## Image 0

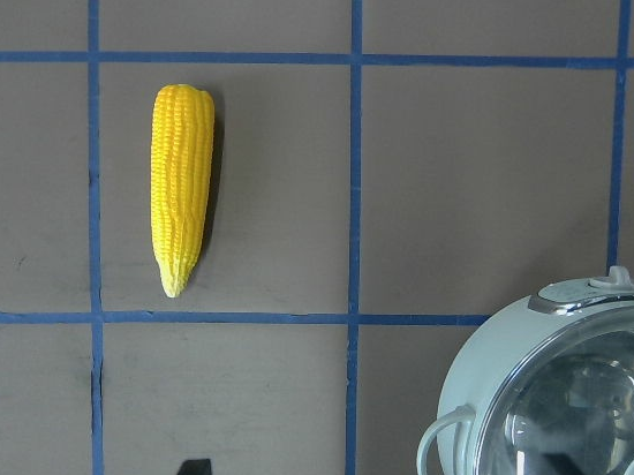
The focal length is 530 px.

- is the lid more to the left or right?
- Right.
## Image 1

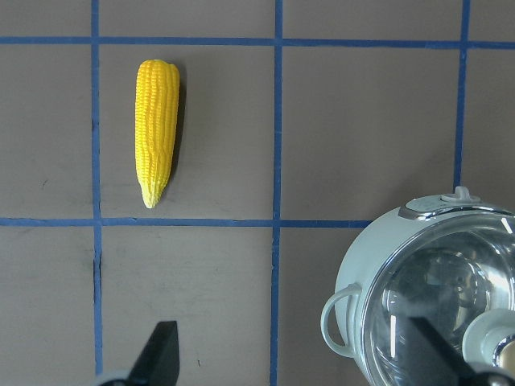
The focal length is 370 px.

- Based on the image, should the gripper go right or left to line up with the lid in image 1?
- Right.
